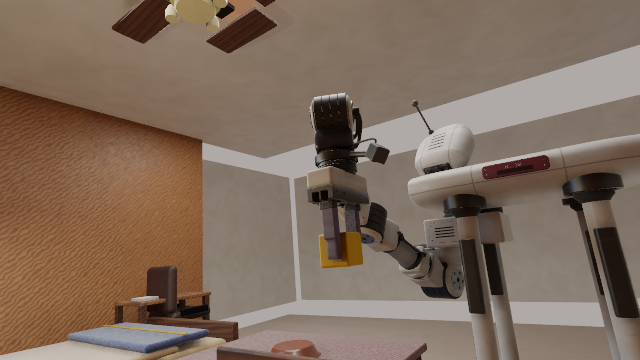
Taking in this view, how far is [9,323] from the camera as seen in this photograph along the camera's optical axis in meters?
3.144

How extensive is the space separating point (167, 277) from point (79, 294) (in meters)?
0.961

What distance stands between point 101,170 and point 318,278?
226.44 inches

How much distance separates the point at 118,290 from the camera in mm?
3952

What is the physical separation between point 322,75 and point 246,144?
243.7 cm

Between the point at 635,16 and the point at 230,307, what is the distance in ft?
23.924

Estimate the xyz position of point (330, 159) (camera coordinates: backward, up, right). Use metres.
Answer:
(-0.520, 0.032, 0.016)

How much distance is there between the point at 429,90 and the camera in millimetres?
4273

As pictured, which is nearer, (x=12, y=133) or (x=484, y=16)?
(x=484, y=16)

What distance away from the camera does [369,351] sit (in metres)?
2.197

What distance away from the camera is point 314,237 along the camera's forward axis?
872.8 cm

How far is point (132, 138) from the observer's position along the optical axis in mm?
4428

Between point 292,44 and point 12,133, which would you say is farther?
point 12,133

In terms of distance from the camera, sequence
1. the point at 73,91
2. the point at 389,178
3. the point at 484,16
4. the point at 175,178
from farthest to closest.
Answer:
the point at 389,178 > the point at 175,178 > the point at 73,91 > the point at 484,16

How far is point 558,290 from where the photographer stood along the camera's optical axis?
5710 millimetres

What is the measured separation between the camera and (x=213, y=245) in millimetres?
6812

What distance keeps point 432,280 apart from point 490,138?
654.8 cm

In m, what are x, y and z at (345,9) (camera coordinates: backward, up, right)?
(-2.734, 1.378, 0.206)

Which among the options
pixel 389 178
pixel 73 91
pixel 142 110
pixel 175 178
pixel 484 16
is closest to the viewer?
pixel 484 16

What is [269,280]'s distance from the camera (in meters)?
7.900

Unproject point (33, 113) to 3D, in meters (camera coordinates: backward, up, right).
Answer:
(-3.599, 0.707, -3.048)

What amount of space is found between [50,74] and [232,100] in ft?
5.791

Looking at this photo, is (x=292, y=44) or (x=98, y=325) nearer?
(x=292, y=44)
